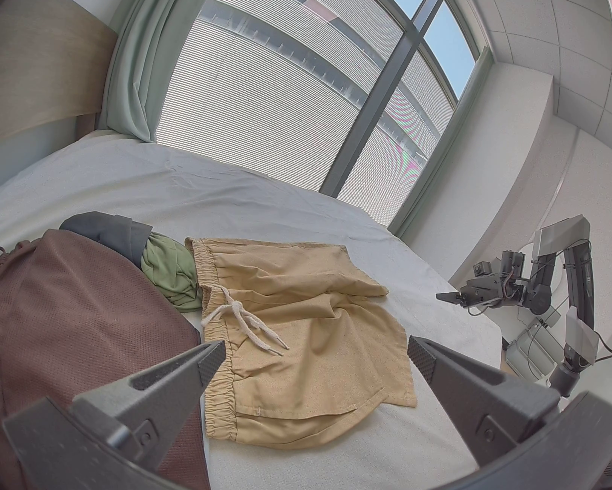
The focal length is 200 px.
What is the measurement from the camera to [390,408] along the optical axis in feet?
0.758

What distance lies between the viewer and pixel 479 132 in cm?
144.7

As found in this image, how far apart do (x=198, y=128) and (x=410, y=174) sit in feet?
6.513

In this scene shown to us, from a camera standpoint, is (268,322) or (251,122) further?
(251,122)

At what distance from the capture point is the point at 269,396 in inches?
6.63

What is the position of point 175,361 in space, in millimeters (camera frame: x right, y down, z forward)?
(-51, 45, 60)

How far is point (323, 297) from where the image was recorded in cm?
32.2

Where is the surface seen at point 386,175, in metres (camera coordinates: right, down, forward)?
(0.777, -0.671, 1.733)

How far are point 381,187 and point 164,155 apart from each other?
175.3 centimetres

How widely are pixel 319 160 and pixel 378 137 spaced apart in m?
0.562

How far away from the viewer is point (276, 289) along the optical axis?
29.6 cm

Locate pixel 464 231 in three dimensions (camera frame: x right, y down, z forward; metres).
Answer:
(1.618, -0.143, 1.645)

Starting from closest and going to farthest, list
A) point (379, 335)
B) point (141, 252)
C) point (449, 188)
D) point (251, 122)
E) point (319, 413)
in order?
1. point (319, 413)
2. point (141, 252)
3. point (379, 335)
4. point (251, 122)
5. point (449, 188)

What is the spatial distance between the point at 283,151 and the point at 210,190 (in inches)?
33.37

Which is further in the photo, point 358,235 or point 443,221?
point 443,221

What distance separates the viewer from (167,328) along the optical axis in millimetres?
182

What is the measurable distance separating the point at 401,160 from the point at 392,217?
2.201 ft

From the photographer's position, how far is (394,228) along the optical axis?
208.0 cm

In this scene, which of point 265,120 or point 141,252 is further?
point 265,120

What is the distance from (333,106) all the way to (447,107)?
1523 millimetres

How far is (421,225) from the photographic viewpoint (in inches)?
77.51

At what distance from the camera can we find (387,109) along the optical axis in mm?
1333

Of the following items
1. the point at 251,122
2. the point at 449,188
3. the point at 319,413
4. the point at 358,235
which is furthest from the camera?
the point at 449,188
